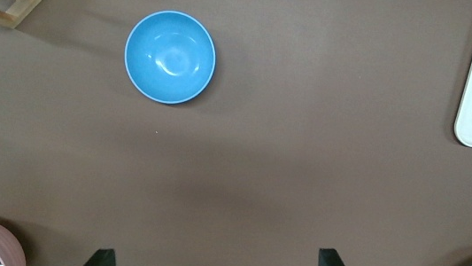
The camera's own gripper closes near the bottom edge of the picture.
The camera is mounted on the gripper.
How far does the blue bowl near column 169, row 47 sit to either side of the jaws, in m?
0.100m left.

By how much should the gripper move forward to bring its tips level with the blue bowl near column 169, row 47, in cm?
I'd say 38.5cm.

